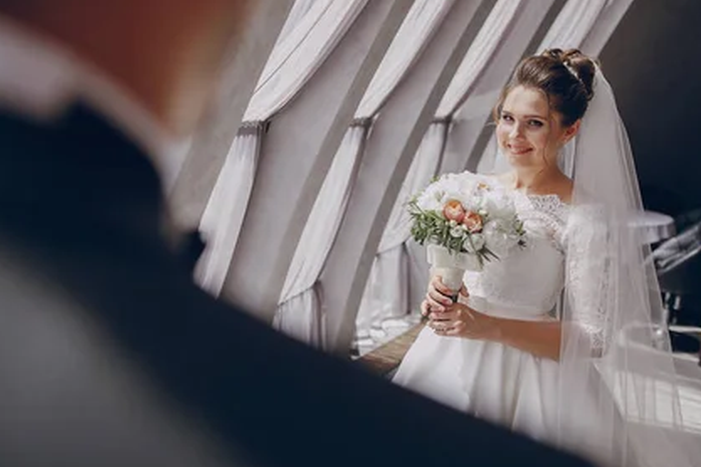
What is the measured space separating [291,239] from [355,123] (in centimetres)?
156

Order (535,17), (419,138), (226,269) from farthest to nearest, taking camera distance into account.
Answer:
(535,17)
(419,138)
(226,269)

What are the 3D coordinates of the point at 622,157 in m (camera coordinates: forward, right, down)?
(2.24, 0.90, -0.25)

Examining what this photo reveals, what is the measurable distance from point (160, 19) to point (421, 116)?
3893 millimetres

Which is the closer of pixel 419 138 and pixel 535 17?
pixel 419 138

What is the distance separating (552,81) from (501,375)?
93 cm

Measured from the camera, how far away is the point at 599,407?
2.06 m

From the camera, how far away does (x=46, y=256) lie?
38 cm

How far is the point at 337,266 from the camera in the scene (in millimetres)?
4679

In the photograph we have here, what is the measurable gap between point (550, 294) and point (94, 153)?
1865mm

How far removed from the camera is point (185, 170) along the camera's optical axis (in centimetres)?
233

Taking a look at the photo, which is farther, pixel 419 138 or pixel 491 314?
pixel 419 138

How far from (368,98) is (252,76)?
231 centimetres

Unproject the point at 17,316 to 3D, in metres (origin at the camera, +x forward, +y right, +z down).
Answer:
(0.36, -0.19, 0.05)

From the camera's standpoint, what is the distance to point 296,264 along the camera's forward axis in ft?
14.5

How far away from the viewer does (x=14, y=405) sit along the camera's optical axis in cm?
37

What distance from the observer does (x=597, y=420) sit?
204 cm

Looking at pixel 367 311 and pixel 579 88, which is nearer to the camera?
pixel 579 88

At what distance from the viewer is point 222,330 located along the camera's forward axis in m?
0.40

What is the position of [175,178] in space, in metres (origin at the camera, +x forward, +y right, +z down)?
(2.27, -0.61, -0.19)

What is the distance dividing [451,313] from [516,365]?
336 mm

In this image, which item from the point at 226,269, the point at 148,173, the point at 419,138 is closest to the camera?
the point at 148,173

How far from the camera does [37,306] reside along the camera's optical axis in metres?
0.36
